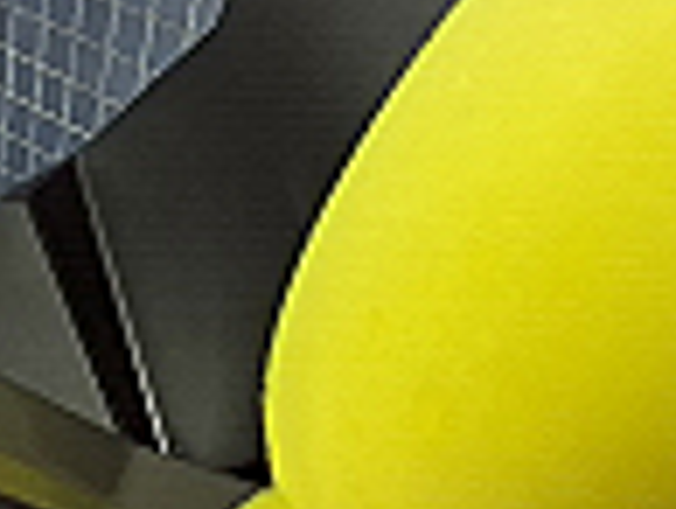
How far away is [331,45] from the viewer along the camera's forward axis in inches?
10.41

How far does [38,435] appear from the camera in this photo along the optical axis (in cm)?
18.7

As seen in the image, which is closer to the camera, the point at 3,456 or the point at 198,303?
the point at 3,456

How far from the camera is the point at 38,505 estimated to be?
0.182m

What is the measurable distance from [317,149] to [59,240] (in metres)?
0.223

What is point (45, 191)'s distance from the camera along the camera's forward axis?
1.345 ft

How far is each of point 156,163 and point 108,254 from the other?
78mm

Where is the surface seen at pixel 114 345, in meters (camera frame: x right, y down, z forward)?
(-0.149, 0.061, 0.400)

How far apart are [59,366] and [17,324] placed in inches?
1.97

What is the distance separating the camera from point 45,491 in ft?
0.600

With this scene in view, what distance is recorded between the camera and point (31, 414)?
18.9 centimetres

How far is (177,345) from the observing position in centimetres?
38.5

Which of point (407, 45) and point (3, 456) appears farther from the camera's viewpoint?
point (407, 45)

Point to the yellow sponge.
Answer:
(623, 296)

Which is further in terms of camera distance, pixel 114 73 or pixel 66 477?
pixel 114 73

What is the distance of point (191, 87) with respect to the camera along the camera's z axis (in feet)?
1.215

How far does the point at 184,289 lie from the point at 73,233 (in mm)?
98

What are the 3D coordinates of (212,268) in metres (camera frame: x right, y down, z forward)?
(-0.076, 0.009, 0.366)
